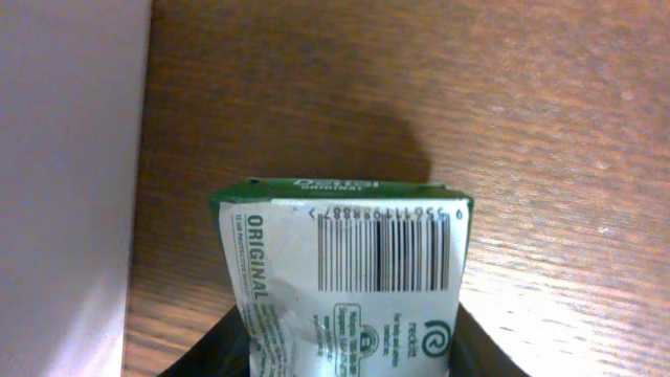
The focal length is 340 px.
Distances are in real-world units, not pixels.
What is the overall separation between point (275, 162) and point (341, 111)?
24 millimetres

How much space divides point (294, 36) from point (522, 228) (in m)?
0.082

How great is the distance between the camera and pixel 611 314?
0.094 meters

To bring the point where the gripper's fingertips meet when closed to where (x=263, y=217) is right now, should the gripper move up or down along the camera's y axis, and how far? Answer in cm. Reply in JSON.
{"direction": "up", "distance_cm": 2.9}

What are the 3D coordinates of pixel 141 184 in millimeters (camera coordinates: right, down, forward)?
(-58, -1, 102)

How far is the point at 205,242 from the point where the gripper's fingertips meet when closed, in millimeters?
43

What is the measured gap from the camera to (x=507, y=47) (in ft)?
0.284

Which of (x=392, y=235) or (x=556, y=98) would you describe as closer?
(x=392, y=235)

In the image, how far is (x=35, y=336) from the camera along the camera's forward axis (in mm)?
78

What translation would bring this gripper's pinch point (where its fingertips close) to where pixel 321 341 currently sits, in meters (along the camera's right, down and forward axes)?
(-0.002, -0.002, -0.024)

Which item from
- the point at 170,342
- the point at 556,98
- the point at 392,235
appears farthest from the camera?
the point at 170,342

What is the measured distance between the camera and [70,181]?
79mm

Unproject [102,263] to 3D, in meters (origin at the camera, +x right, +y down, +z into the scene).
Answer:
(-0.065, 0.021, 0.095)

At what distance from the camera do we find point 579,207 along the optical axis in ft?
0.298

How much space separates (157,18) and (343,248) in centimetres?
8.2

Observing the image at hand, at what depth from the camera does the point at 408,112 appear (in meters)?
0.092

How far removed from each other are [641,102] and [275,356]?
0.356 feet

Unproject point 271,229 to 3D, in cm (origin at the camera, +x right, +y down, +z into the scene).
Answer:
(-1.2, 0.9, 6.9)

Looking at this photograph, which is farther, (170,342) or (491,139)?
(170,342)

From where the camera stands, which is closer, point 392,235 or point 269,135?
point 392,235

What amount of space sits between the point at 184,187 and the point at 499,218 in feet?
0.298

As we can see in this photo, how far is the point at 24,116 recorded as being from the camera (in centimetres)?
6.6

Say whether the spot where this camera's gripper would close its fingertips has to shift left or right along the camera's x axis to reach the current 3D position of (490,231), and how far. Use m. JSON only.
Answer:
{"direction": "right", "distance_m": 0.044}

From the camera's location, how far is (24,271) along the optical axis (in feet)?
0.237

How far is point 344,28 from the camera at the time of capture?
9.0 centimetres

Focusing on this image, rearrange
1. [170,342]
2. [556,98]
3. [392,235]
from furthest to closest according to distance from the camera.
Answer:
1. [170,342]
2. [556,98]
3. [392,235]

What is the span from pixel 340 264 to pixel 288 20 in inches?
2.59
